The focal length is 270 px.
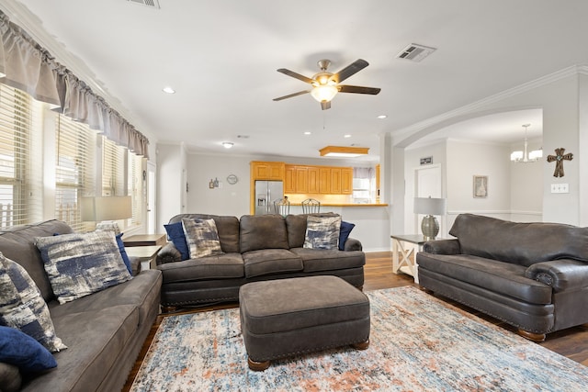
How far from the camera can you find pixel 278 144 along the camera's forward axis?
6.68 meters

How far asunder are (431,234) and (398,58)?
2.35 m

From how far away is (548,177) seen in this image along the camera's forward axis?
3.05m

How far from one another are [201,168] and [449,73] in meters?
6.67

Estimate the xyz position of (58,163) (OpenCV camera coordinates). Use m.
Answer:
(-2.22, -0.30, 2.50)

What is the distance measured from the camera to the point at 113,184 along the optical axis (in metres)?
3.81

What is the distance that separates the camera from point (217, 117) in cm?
445

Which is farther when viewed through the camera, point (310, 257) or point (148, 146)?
point (148, 146)

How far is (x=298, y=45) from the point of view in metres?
2.30

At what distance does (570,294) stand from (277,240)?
2.78m

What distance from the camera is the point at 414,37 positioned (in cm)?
219

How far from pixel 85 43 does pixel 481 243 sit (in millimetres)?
4449

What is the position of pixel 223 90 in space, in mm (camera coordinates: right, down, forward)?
(-872, -1311, 3289)

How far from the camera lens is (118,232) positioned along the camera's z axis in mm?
2334

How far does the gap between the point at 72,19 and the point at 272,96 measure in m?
2.05

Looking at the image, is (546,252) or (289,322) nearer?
(289,322)

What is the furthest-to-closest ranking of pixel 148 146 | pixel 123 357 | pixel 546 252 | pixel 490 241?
1. pixel 148 146
2. pixel 490 241
3. pixel 546 252
4. pixel 123 357

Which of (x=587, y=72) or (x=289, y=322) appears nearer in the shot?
(x=289, y=322)

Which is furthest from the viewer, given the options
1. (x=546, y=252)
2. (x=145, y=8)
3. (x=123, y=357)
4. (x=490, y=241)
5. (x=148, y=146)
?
(x=148, y=146)

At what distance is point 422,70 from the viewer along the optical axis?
276cm

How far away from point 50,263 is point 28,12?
5.85 feet

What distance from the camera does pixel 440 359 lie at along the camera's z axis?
185 cm

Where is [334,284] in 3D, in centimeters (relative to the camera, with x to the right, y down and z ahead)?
(33, 72, 216)
